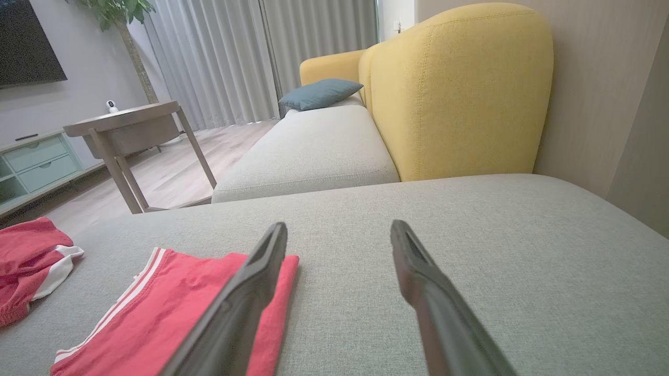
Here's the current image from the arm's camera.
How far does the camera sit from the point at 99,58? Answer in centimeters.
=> Estimated at 257.2 centimeters.
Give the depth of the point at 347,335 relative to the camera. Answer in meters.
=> It's about 0.247 meters away.
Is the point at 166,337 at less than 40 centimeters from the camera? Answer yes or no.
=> Yes.
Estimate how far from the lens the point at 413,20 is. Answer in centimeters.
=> 163.3 centimeters from the camera.
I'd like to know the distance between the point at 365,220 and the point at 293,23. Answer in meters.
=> They're about 3.736 meters apart.
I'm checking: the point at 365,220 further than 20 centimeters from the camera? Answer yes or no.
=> Yes.
